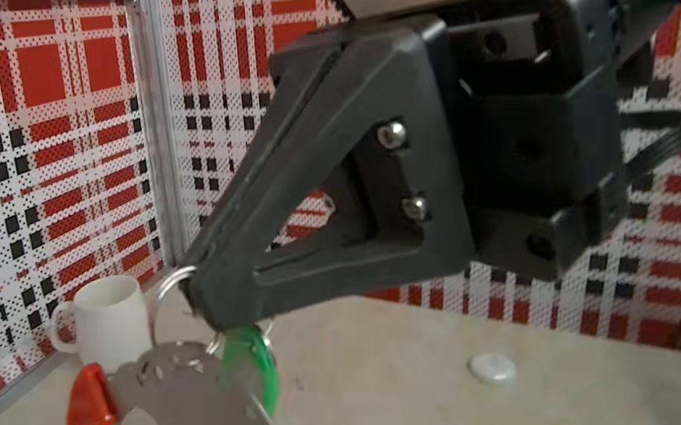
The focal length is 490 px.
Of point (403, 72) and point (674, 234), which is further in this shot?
point (674, 234)

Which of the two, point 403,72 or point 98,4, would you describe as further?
point 98,4

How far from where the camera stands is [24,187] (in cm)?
57.5

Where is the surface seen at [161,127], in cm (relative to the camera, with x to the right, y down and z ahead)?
(-31.4, -14.1, 80.4)

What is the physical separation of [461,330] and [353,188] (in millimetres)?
566

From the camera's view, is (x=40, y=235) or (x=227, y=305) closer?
(x=227, y=305)

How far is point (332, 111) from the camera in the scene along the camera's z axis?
12.5 cm

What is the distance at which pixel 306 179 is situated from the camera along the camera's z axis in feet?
0.407

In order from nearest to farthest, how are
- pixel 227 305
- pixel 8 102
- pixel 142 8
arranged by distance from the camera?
pixel 227 305 < pixel 8 102 < pixel 142 8

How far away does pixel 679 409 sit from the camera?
1.874 ft

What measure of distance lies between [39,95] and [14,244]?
0.190m

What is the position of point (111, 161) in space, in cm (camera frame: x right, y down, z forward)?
(-36.9, -7.7, 72.7)

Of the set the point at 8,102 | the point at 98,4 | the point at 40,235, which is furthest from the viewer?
the point at 98,4

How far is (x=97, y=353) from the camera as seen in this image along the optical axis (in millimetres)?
552

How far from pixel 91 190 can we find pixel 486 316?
61.4 cm

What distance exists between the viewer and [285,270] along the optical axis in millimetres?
132

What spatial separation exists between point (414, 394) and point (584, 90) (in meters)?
0.492

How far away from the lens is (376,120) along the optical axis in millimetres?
127

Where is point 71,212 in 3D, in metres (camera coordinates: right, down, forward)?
(-0.400, 0.000, 0.660)

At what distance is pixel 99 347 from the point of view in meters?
0.549

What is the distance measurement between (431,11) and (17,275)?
0.641 m

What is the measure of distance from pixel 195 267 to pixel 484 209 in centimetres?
8.0

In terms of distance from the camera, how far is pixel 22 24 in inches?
21.17
